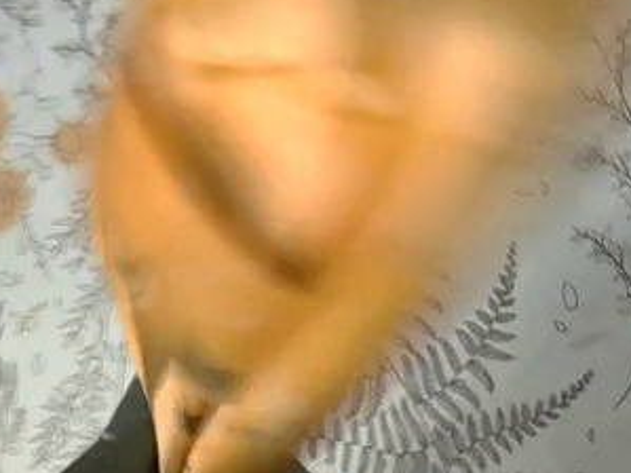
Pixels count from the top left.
3D dist the spot at (459, 455) to the spot at (85, 256) (centimetres) = 15.5
camera depth of the spot at (85, 256) (centimetres) = 33.6
farther object (the spot at (49, 138) | the spot at (558, 281)) = spot at (49, 138)
the spot at (91, 64) observed depth (centimetres) = 36.3
shallower of the spot at (20, 205) and the spot at (459, 455) = spot at (459, 455)
the spot at (70, 218) camera distance (centimetres) = 34.4
